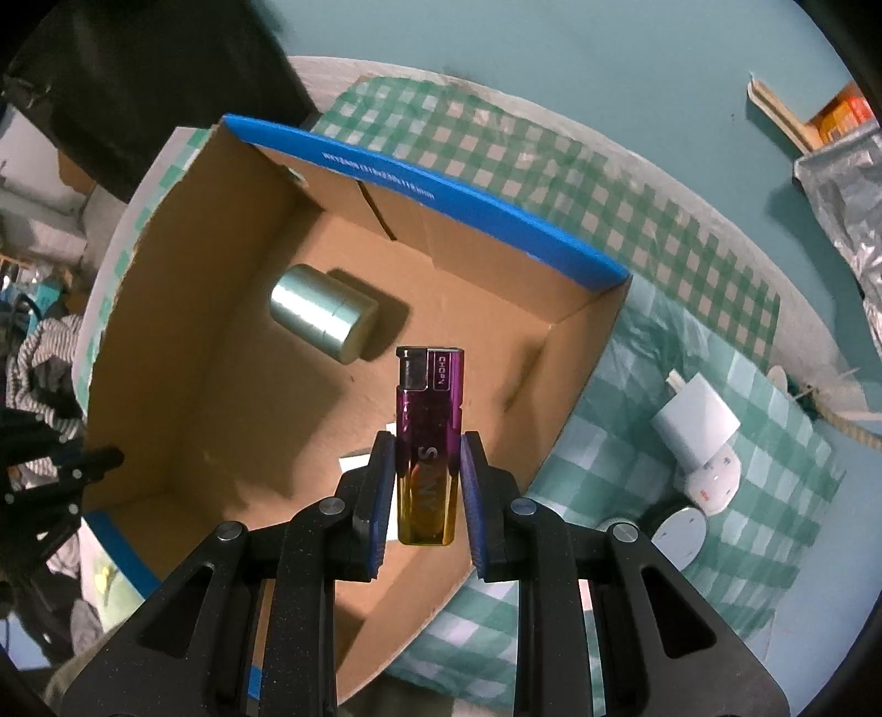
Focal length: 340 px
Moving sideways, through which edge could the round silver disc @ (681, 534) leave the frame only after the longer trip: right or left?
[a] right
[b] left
b
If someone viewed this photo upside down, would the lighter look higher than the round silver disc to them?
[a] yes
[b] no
b
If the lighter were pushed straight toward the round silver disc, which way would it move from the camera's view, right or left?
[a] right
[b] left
a
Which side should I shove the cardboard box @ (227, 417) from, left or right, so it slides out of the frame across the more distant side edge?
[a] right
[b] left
b
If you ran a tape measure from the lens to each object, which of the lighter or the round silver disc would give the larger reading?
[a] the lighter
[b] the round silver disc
b
